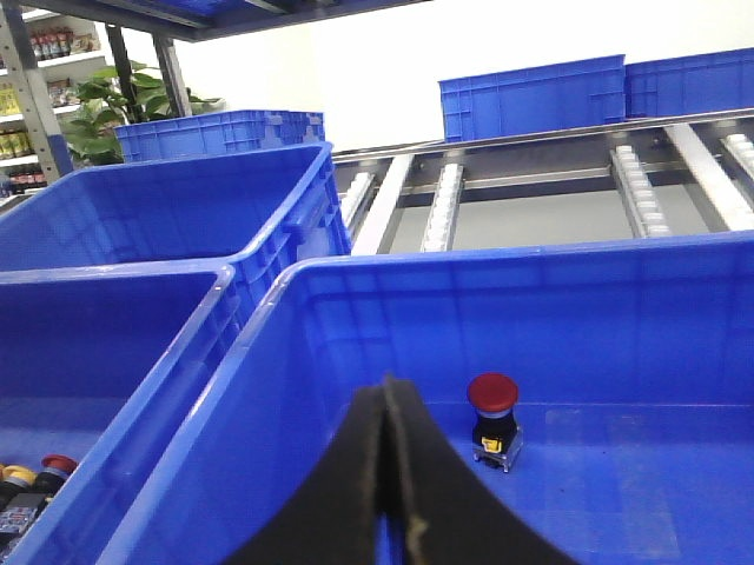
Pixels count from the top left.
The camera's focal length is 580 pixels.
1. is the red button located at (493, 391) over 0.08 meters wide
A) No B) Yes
A) No
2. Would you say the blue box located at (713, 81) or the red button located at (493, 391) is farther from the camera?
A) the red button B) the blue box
B) the blue box
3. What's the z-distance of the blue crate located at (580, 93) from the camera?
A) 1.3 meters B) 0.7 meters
A) 1.3 meters
